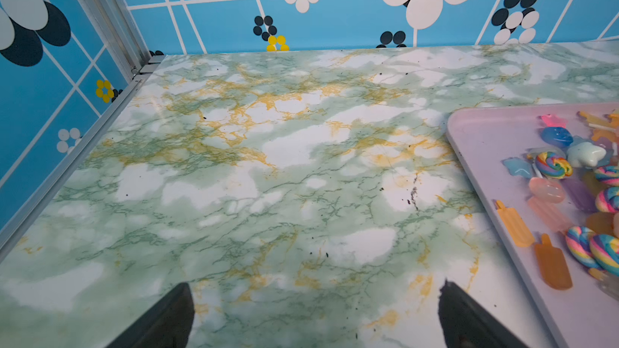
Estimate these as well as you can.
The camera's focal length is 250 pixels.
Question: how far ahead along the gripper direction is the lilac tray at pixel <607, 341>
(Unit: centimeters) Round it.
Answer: Still 2 centimeters.

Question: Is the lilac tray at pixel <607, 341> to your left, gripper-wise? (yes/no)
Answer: No.

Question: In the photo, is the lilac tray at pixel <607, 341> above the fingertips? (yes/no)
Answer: No.

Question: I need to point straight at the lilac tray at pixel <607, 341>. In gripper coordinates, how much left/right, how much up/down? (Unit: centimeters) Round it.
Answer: Go 17 centimeters to the right and 7 centimeters down.

